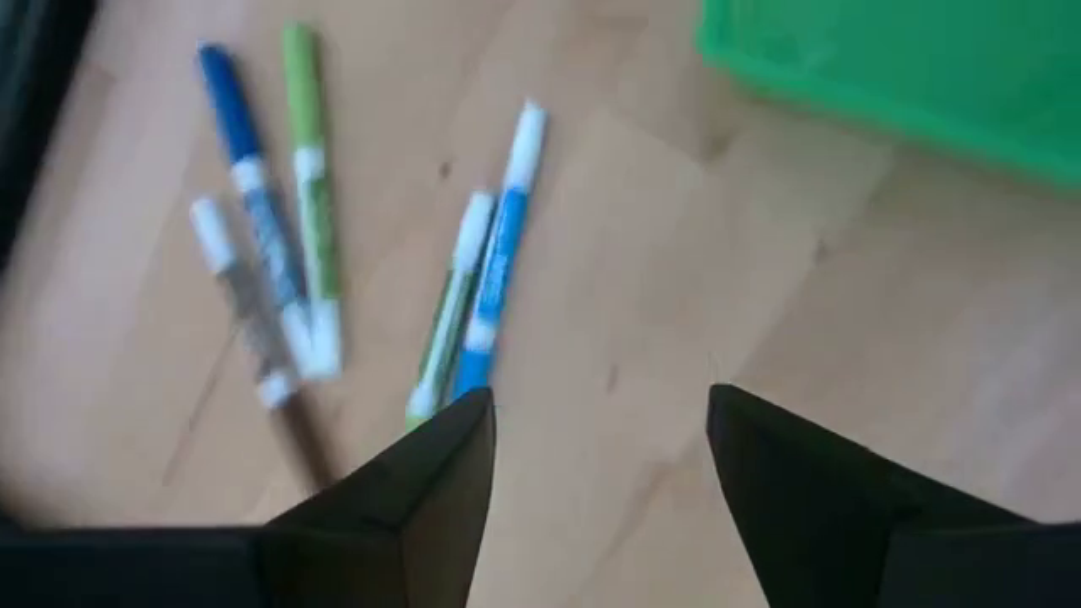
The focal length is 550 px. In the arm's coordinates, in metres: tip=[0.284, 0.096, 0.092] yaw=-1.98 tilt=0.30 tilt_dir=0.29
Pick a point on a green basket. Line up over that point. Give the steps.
Green basket: at (955, 70)
Where the gripper would land: (623, 332)
Offset right in the picture ≈ 0.100 m
Offset up in the picture ≈ 0.084 m
Picture right, in the arm's axes = (cos(yaw), sin(yaw)) = (cos(-1.98), sin(-1.98)) = (-0.398, -0.917)
Picture up, in the arm's axes = (-sin(yaw), cos(yaw)) = (0.917, -0.398)
Move = offset right × picture right + offset up × picture up = 0.100 × (-0.398, -0.917) + 0.084 × (0.917, -0.398) = (0.037, -0.125) m
Goal = tip + move = (0.284, 0.096) + (0.037, -0.125) = (0.321, -0.029) m
Length of the move = √(0.037² + (-0.125)²) = 0.130 m
Lined up already (within 0.02 m)? 0.130 ≥ 0.02, so no
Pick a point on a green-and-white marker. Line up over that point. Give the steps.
Green-and-white marker: at (463, 269)
Where the gripper would land: (623, 332)
Offset right in the picture ≈ -0.057 m
Offset up in the picture ≈ 0.022 m
Picture right, in the arm's axes = (cos(yaw), sin(yaw)) = (cos(-1.98), sin(-1.98)) = (-0.398, -0.917)
Picture up, in the arm's axes = (-sin(yaw), cos(yaw)) = (0.917, -0.398)
Move = offset right × picture right + offset up × picture up = -0.057 × (-0.398, -0.917) + 0.022 × (0.917, -0.398) = (0.043, 0.044) m
Goal = tip + move = (0.284, 0.096) + (0.043, 0.044) = (0.327, 0.140) m
Length of the move = √(0.043² + 0.044²) = 0.062 m
Lined up already (within 0.02 m)? 0.062 ≥ 0.02, so no
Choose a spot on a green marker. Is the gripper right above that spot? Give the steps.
Green marker: at (298, 39)
Where the gripper would land: (623, 332)
Offset right in the picture ≈ -0.118 m
Offset up in the picture ≈ 0.106 m
Picture right, in the arm's axes = (cos(yaw), sin(yaw)) = (cos(-1.98), sin(-1.98)) = (-0.398, -0.917)
Picture up, in the arm's axes = (-sin(yaw), cos(yaw)) = (0.917, -0.398)
Move = offset right × picture right + offset up × picture up = -0.118 × (-0.398, -0.917) + 0.106 × (0.917, -0.398) = (0.144, 0.066) m
Goal = tip + move = (0.284, 0.096) + (0.144, 0.066) = (0.428, 0.162) m
Length of the move = √(0.144² + 0.066²) = 0.158 m
Lined up (within 0.02 m)? 0.158 ≥ 0.02, so no
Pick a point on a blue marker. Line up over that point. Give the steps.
Blue marker: at (279, 259)
Where the gripper would land: (623, 332)
Offset right in the picture ≈ -0.126 m
Offset up in the picture ≈ 0.026 m
Picture right, in the arm's axes = (cos(yaw), sin(yaw)) = (cos(-1.98), sin(-1.98)) = (-0.398, -0.917)
Picture up, in the arm's axes = (-sin(yaw), cos(yaw)) = (0.917, -0.398)
Move = offset right × picture right + offset up × picture up = -0.126 × (-0.398, -0.917) + 0.026 × (0.917, -0.398) = (0.074, 0.105) m
Goal = tip + move = (0.284, 0.096) + (0.074, 0.105) = (0.358, 0.201) m
Length of the move = √(0.074² + 0.105²) = 0.128 m
Lined up already (within 0.02 m)? 0.128 ≥ 0.02, so no
